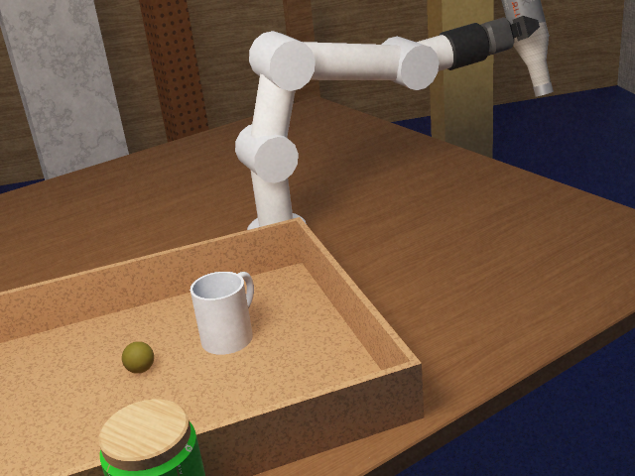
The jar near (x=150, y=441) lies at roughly 66.0 centimetres from the camera.
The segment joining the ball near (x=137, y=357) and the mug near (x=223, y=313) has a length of 11.8 centimetres.
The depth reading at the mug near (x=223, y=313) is 96.6 centimetres.
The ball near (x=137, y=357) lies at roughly 95.4 centimetres from the camera.
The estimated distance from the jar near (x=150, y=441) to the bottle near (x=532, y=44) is 94.1 centimetres.
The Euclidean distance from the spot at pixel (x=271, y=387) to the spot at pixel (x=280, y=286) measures 23.0 centimetres.
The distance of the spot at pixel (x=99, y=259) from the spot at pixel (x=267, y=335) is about 39.0 centimetres.
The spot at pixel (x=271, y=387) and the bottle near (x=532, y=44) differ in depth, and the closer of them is the spot at pixel (x=271, y=387).
